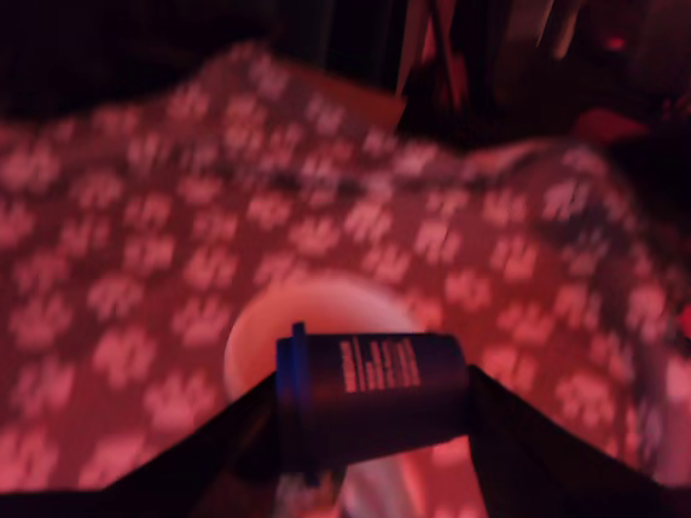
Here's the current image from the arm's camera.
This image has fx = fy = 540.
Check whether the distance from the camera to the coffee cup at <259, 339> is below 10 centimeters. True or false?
False.
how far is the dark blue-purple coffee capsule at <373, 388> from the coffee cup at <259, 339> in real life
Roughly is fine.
That's roughly 14 centimeters.
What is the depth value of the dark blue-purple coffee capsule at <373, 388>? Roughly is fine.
About 11 centimeters.
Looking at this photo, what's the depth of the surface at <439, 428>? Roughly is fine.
Around 12 centimeters.
